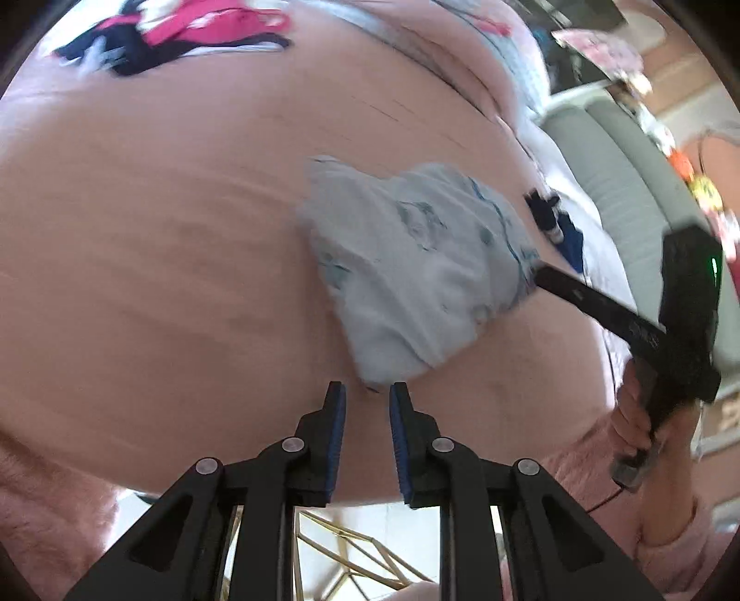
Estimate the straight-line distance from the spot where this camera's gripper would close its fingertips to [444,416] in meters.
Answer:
0.066

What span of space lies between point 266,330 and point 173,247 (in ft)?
0.205

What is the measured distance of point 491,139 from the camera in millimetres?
483

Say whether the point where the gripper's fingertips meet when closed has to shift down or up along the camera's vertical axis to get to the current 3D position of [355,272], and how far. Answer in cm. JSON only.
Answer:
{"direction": "up", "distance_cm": 5.4}

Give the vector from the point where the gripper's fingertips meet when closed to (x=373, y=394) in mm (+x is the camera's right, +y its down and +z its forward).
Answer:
(4, 6, 13)

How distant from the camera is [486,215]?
0.186 m

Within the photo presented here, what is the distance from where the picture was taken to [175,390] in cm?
9.4

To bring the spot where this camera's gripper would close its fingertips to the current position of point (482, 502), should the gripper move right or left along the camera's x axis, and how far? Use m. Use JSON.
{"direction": "right", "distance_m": 0.027}

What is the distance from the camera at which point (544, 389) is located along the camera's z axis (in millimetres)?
242

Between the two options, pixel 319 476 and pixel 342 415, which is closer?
pixel 319 476

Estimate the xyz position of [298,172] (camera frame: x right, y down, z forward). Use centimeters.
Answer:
(-4.4, -9.4, 16.8)

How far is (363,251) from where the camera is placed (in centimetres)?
12.6

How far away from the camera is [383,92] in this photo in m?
0.297

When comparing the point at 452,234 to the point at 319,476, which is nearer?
the point at 319,476

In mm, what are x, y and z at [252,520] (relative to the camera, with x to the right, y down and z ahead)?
(-24, 44, 46)

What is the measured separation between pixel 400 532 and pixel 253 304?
712 mm

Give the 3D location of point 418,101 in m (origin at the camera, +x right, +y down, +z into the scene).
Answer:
(0.083, -0.334, 0.348)

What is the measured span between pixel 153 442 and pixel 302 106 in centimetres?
26.5

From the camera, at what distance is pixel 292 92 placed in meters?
0.201

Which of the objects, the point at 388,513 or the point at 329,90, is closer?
the point at 329,90

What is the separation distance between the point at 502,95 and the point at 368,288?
2.502 feet

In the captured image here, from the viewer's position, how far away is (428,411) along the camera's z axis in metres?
0.159

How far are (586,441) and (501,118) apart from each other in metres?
0.794

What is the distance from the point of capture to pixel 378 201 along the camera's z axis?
5.41 inches

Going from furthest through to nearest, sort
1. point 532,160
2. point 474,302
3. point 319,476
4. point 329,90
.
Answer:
1. point 532,160
2. point 329,90
3. point 474,302
4. point 319,476

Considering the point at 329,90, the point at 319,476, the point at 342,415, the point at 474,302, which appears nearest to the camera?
the point at 319,476

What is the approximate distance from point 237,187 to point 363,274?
92mm
